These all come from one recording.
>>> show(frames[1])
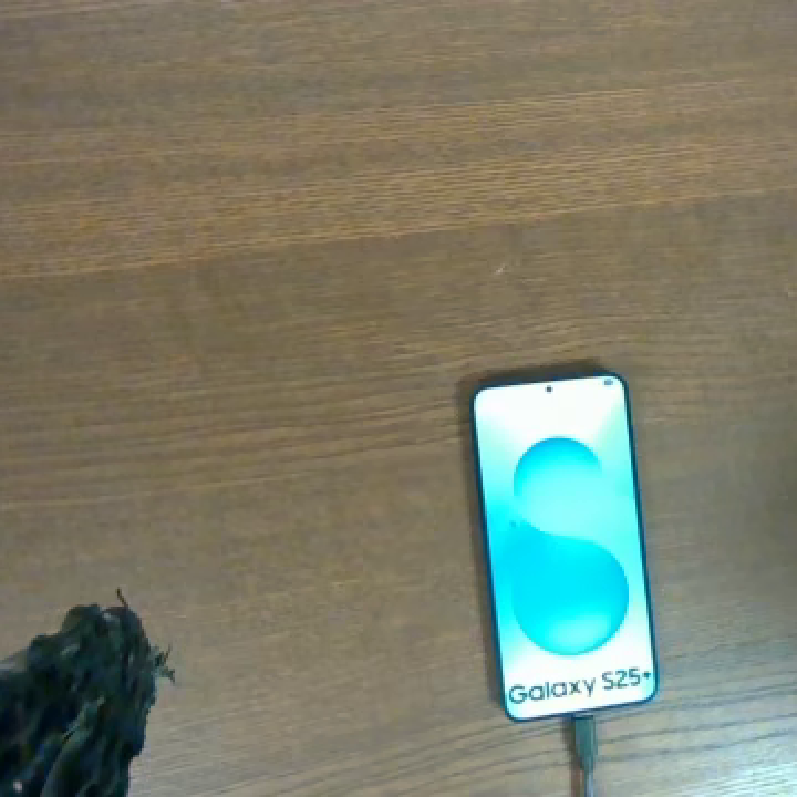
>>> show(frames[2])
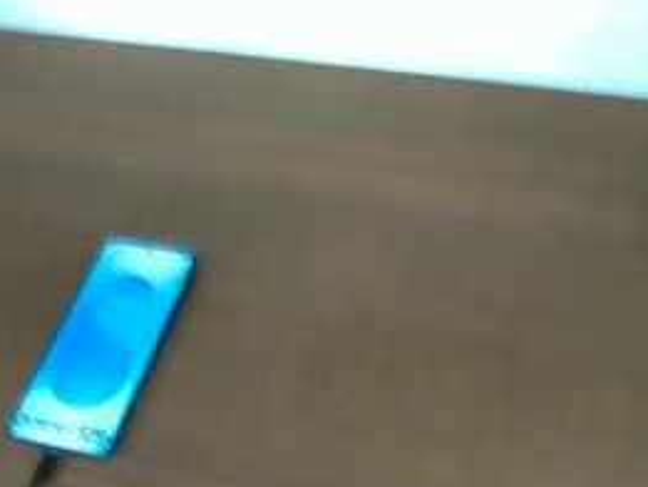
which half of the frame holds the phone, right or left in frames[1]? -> Right
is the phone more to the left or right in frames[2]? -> Left
